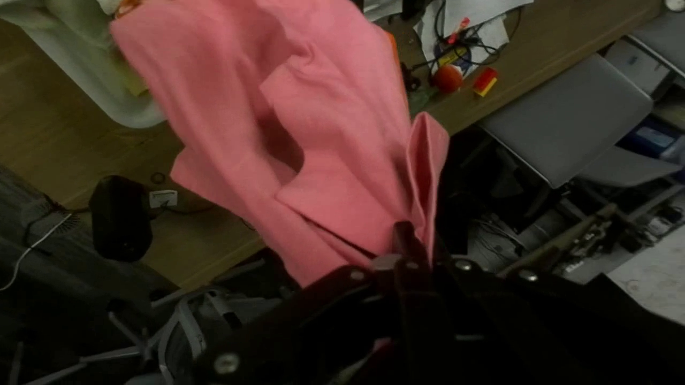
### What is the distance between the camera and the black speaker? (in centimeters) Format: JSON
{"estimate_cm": 85.5}

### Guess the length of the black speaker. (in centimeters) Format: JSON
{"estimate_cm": 19.9}

